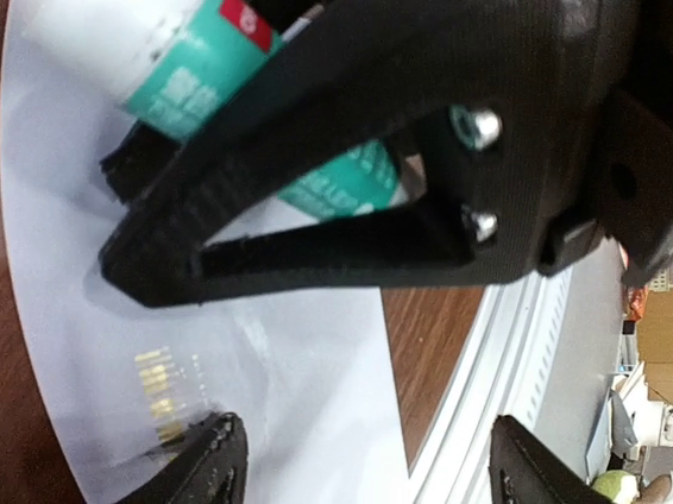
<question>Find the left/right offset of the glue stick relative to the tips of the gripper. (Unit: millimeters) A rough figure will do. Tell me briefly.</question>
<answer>Roughly 26 mm left.</answer>
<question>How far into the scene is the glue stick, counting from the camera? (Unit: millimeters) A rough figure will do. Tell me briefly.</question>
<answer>It's roughly 38 mm from the lens.</answer>
